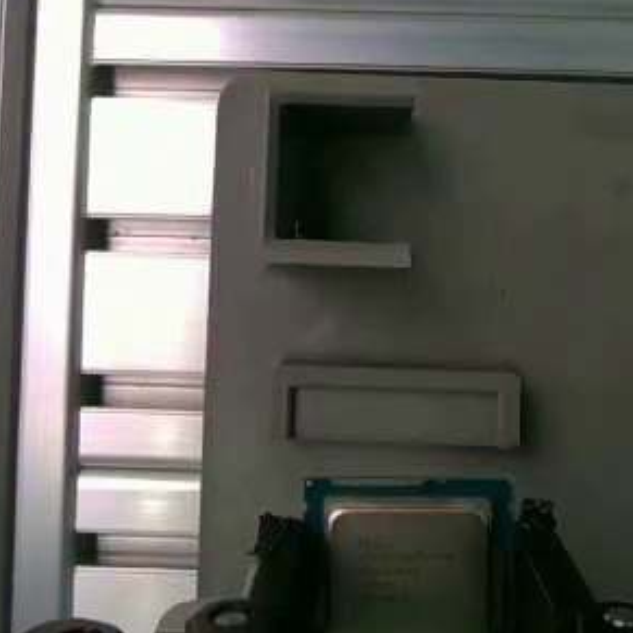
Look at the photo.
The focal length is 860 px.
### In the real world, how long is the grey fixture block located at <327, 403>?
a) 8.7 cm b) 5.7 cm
b

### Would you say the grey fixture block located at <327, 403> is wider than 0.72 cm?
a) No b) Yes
b

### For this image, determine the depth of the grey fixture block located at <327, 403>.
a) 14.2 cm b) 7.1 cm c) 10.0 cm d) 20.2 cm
d

